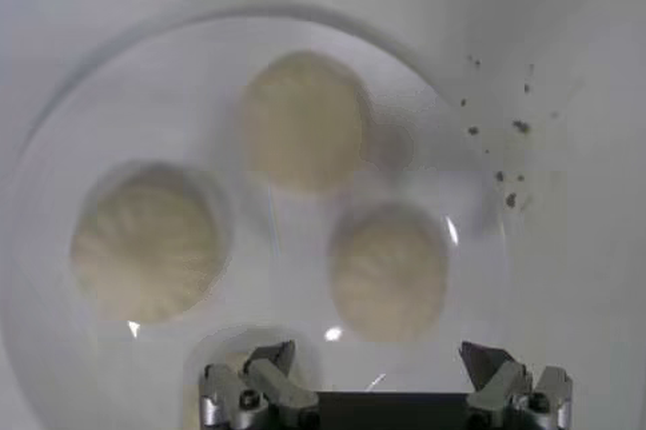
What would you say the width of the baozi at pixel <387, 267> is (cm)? 8.7 centimetres or so.
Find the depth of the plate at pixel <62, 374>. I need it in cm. 26.9 centimetres from the camera.
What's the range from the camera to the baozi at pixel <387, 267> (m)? That's 0.313 metres.
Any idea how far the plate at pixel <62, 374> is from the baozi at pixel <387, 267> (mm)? Looks like 219 millimetres.
